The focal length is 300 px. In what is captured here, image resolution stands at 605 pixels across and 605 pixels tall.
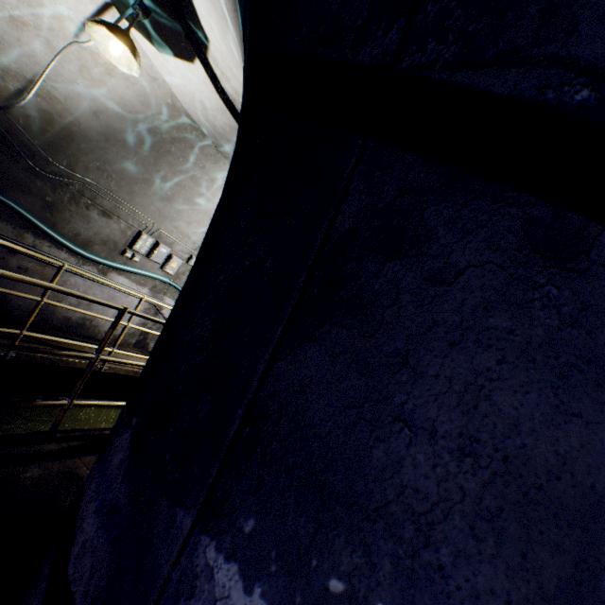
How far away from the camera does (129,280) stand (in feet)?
19.9

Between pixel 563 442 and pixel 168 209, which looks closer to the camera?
pixel 563 442

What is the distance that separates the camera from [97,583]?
0.63 metres

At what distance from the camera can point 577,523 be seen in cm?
44

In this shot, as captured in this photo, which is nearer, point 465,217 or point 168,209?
point 465,217

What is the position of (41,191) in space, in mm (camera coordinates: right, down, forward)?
(-3848, -1635, 4453)

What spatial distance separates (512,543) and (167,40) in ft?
13.8

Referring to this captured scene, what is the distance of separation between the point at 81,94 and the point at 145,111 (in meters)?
0.72

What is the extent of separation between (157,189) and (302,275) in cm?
587

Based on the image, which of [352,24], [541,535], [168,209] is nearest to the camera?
[541,535]

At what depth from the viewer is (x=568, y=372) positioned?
0.46 m

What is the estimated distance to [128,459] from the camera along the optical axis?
71 centimetres

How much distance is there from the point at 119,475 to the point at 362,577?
1.89ft

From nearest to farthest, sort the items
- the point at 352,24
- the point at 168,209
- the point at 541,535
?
1. the point at 541,535
2. the point at 352,24
3. the point at 168,209

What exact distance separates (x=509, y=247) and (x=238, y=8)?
5.99 ft

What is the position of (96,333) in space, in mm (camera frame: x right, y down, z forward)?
(-4030, 602, 5930)

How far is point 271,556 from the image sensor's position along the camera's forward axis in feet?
1.62

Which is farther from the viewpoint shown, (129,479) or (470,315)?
(129,479)

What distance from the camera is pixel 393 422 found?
47 centimetres

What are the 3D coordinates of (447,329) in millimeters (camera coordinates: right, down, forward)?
(230, 43, 479)

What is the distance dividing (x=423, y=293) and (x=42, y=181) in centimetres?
584

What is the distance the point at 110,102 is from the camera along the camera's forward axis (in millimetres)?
4066

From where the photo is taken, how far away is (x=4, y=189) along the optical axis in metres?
4.11
